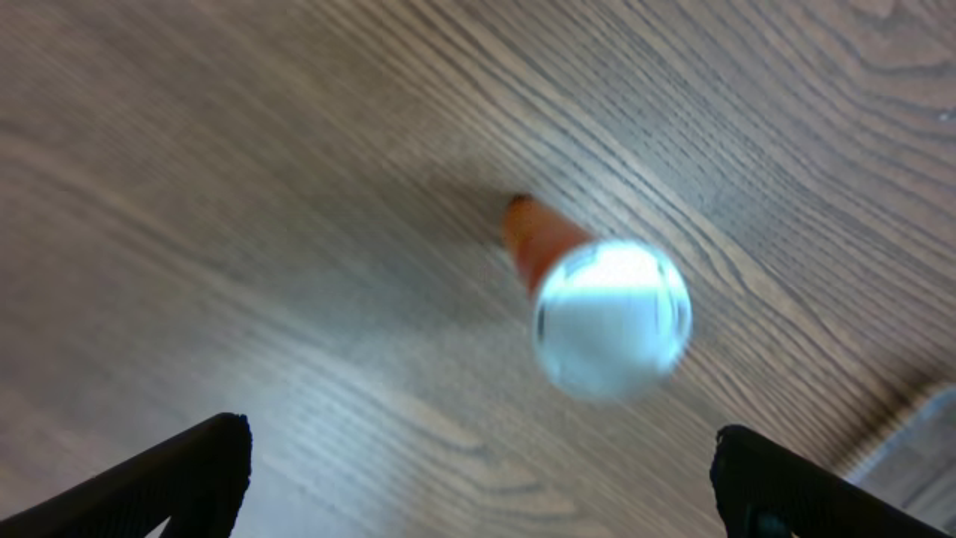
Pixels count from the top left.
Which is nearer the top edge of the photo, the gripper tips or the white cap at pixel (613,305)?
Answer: the white cap at pixel (613,305)
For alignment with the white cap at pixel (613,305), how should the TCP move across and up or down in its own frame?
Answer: 2.8 centimeters right, 2.2 centimeters up
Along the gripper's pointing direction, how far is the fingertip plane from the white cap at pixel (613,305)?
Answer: 1.5 centimeters
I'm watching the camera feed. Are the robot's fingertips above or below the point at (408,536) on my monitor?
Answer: above
